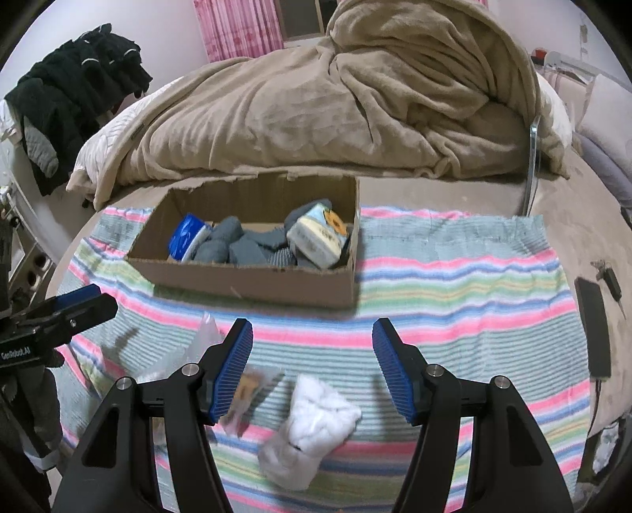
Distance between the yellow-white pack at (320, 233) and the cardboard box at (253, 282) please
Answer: 7 cm
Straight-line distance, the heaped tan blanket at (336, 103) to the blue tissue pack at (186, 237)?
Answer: 32 cm
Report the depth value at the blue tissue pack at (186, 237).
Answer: 26 cm
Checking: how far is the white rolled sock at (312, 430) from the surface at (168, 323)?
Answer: 20 cm
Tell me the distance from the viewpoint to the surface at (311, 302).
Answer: 21 cm
